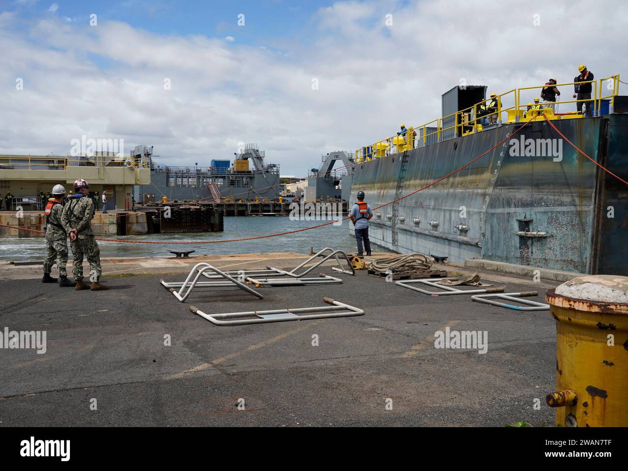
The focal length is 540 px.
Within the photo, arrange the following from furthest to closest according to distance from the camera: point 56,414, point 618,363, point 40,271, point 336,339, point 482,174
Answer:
1. point 482,174
2. point 40,271
3. point 336,339
4. point 56,414
5. point 618,363

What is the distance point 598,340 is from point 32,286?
9.77m

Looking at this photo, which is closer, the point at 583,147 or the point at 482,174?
the point at 583,147

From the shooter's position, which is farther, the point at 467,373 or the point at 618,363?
the point at 467,373

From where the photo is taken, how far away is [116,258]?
15.2m

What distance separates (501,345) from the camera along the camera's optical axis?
6060mm

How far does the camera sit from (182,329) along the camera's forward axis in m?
6.82

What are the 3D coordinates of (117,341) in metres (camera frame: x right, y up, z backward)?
(-2.25, -1.21, -6.24)

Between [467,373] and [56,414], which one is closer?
[56,414]

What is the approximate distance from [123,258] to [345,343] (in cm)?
1095

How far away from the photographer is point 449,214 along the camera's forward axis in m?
18.1

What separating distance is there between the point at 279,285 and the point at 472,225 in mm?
7884

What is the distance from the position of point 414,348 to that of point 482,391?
54.7 inches

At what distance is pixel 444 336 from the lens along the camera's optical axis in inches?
254

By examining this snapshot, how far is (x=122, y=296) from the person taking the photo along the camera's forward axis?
29.9 ft

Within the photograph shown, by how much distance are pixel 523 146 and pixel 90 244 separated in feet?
35.6

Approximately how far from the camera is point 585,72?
570 inches

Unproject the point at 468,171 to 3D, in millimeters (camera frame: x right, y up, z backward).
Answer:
(4829, 2006, -16985)

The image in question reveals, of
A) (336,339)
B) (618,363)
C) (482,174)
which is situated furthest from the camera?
(482,174)

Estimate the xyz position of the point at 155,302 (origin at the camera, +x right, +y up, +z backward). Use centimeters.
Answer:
(-251, -107, -864)

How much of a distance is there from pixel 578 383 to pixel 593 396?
100mm

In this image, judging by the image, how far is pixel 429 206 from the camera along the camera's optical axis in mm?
20408

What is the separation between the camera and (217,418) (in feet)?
13.0
